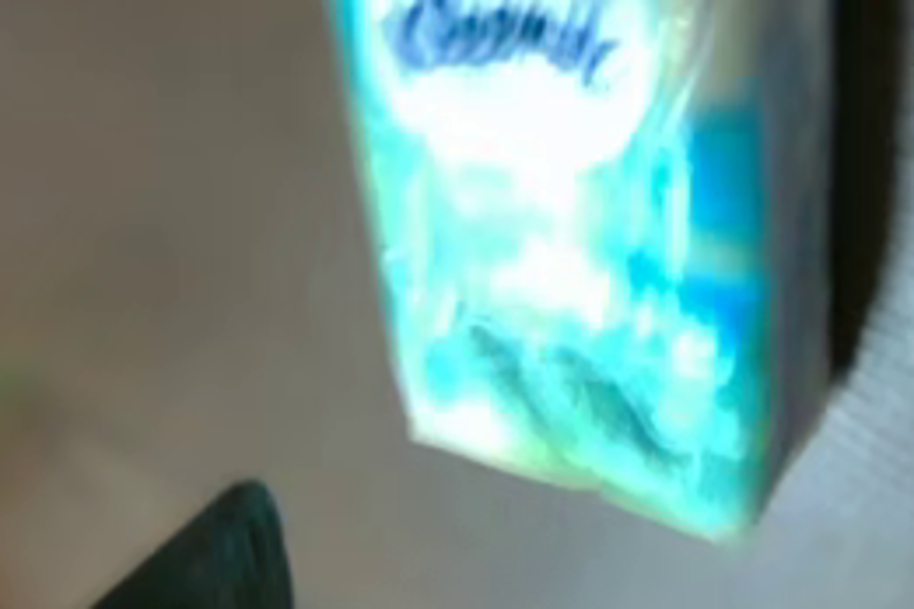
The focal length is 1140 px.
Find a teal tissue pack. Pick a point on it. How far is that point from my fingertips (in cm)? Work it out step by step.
Where the fingertips would meet: at (589, 559), depth: about 9.5 cm
Teal tissue pack: at (583, 29), depth: about 11.1 cm
Forward = object depth - fingertip depth = 11.1 - 9.5 = 1.6 cm
Right of the fingertips: about -0.1 cm
Down from the fingertips: about -4.6 cm
Straight-line distance = sqrt(forward^2 + right^2 + down^2) = sqrt(1.6^2 + (-0.1)^2 + (-4.6)^2) = 4.9 cm
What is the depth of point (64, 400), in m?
0.286
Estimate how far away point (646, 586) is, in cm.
19.4
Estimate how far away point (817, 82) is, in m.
0.127
